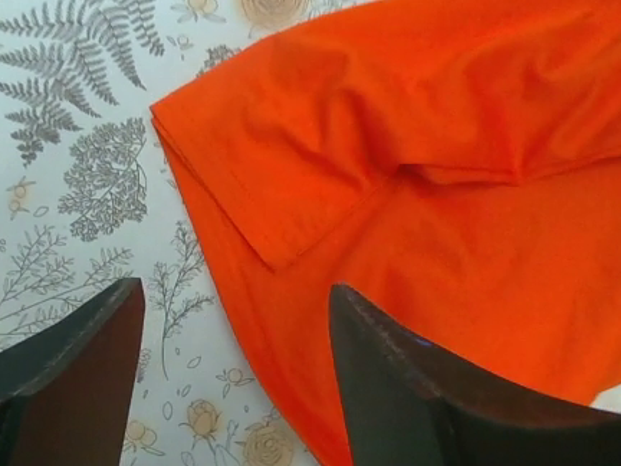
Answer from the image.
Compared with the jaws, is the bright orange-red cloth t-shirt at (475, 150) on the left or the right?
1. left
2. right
2
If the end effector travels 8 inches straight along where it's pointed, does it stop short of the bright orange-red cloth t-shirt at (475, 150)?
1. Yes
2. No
2
